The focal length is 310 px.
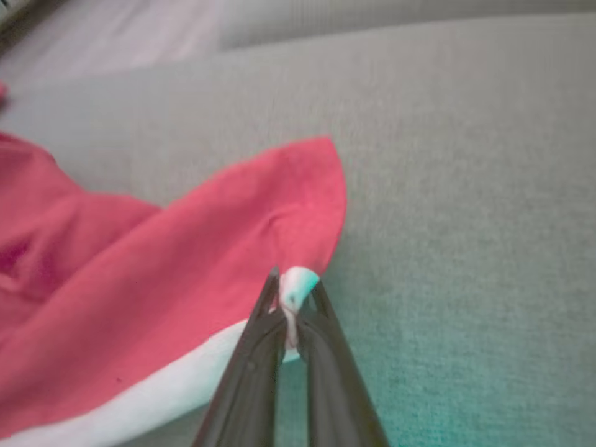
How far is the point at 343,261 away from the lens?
135 millimetres

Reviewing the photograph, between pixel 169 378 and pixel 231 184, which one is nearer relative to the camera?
pixel 169 378

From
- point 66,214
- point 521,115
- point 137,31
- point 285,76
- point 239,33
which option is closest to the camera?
point 66,214

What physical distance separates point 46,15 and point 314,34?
2545 millimetres

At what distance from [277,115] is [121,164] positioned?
0.362 feet

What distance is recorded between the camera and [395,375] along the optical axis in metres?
0.107

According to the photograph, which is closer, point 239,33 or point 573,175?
point 573,175

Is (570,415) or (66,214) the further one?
(66,214)

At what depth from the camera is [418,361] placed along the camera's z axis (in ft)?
0.356

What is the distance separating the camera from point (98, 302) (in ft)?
0.376

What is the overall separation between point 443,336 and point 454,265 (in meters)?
0.030

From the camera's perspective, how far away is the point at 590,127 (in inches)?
6.18

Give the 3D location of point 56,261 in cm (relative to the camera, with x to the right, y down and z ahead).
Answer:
(-10.5, 1.6, 12.7)

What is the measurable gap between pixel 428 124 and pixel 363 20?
0.294 metres

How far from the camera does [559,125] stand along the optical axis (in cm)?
16.1

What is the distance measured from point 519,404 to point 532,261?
0.182ft

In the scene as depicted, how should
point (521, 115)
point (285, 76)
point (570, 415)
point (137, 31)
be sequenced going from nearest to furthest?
point (570, 415) → point (521, 115) → point (285, 76) → point (137, 31)

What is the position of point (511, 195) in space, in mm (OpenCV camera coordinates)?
(96, -12, 140)

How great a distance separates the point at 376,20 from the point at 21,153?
1.300ft

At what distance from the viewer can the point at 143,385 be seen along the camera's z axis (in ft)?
0.354

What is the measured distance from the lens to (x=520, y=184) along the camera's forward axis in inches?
5.62

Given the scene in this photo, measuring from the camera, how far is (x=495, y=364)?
104mm

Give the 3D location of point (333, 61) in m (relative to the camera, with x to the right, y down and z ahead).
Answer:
(0.026, -0.121, 0.238)
